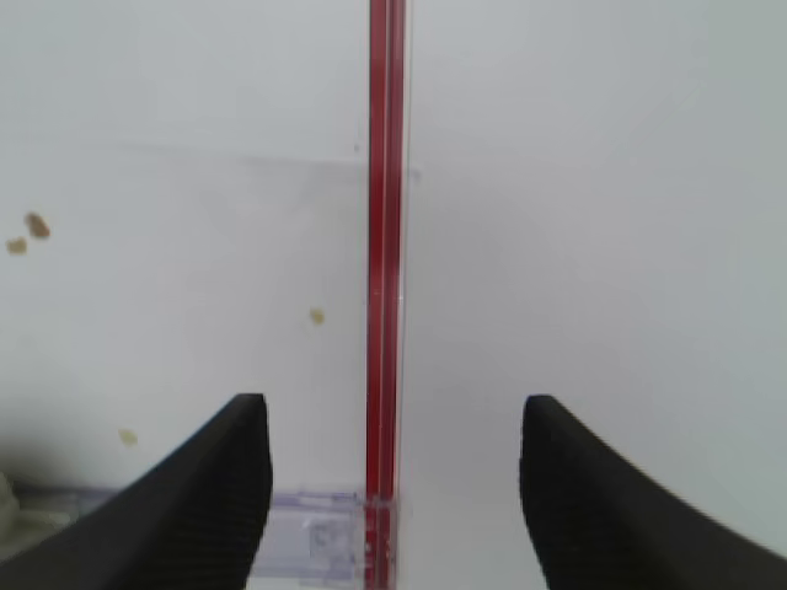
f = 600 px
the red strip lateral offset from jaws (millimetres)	left 2
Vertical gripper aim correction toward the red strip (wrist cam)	up
